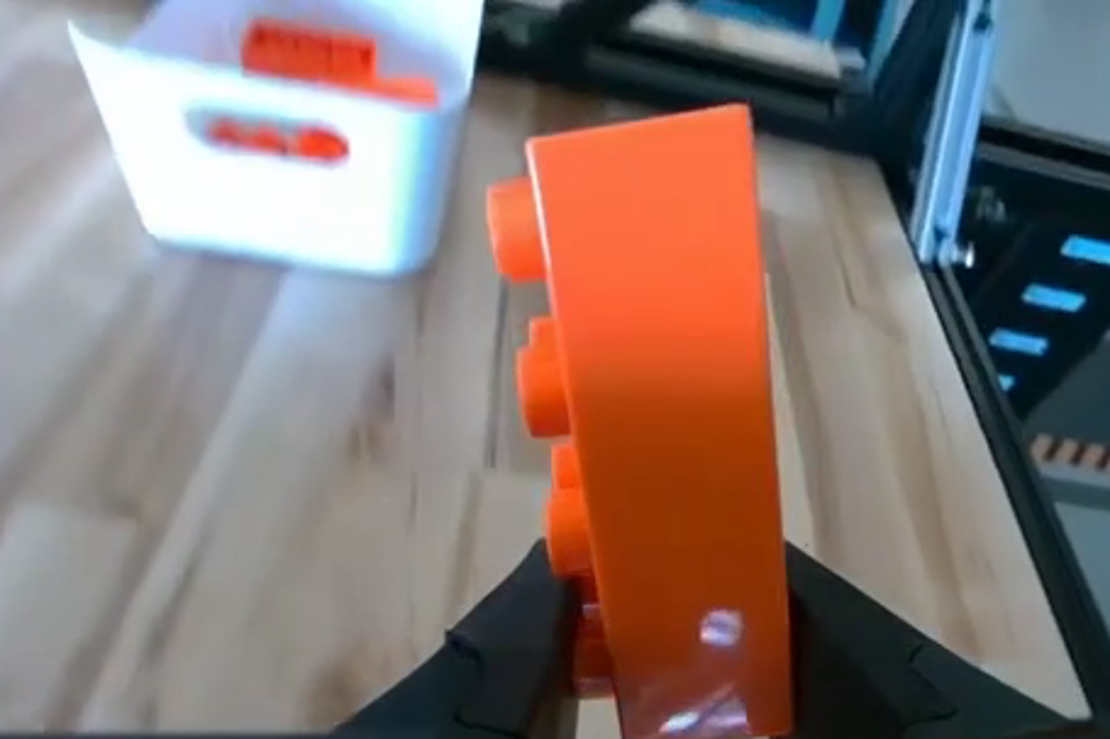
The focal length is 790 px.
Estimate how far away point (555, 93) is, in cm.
48.8
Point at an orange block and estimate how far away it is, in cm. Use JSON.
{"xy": [625, 223], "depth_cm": 7.3}
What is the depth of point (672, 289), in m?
0.075
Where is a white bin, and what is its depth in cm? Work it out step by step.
Location: (342, 215)
Opposite edges: (111, 137), (459, 137)
Size in pixels = 459 - 111 = 348 px
Physical size ≈ 13.1 cm
Distance = focal length · physical size / size in pixels = 790 · 13.1 / 348 = 29.7 cm
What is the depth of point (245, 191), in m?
0.308
